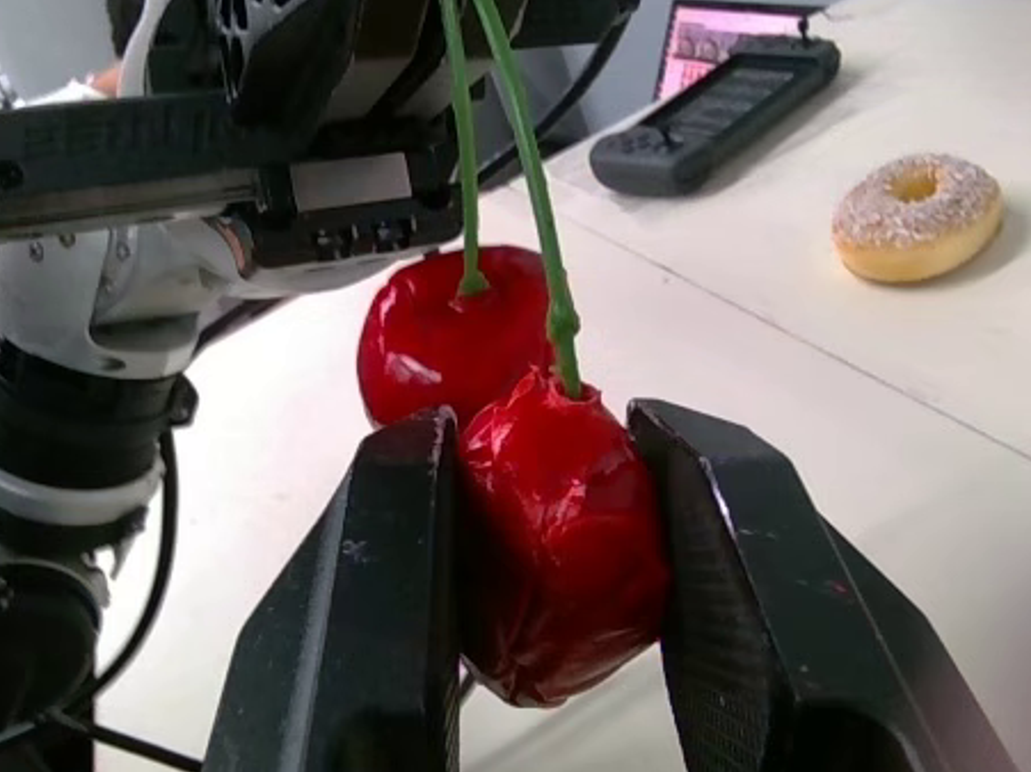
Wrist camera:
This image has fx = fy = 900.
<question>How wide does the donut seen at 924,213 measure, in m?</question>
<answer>Roughly 0.080 metres.</answer>
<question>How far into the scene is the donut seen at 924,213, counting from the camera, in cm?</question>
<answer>Its depth is about 43.4 centimetres.</answer>
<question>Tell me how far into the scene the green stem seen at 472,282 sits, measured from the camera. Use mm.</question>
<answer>About 115 millimetres from the camera.</answer>
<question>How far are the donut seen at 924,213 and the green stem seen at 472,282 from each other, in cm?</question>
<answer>The distance is about 39.4 centimetres.</answer>
